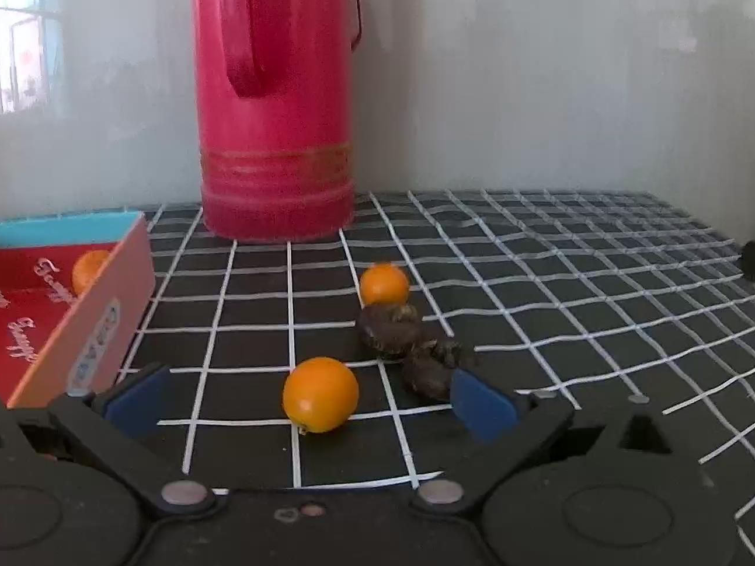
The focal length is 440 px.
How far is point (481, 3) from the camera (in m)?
0.438
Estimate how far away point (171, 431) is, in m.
0.185
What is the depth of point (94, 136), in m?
0.474
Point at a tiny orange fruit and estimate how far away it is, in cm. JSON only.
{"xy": [319, 392], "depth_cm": 17.4}
